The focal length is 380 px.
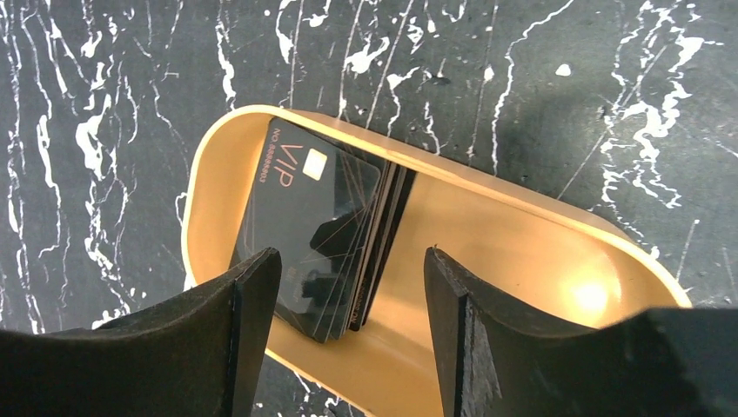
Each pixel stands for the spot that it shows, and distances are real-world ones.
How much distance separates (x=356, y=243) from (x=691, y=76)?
0.427 feet

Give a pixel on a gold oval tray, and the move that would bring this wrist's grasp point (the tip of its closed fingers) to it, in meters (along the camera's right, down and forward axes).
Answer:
[522,261], offset (0.070, 0.002, 0.003)

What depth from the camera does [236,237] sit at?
18.7 cm

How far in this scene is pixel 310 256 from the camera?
6.44 inches

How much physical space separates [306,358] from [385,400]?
0.038 meters

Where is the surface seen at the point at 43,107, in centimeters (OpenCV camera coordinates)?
(-23.4, -7.5, 26.7)

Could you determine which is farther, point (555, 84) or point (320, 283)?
point (320, 283)

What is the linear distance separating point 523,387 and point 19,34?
0.370 m

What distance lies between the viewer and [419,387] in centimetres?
16.6

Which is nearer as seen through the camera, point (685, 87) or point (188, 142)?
point (685, 87)

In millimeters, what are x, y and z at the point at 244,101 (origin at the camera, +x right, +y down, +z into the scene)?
(-66, -58, 197)

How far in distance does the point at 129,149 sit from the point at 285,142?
14.6cm

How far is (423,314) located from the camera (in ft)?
0.570

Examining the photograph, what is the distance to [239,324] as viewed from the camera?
0.330 ft

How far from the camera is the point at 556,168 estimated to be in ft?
0.477

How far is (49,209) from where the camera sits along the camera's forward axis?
11.35 inches

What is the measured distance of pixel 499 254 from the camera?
0.510 ft
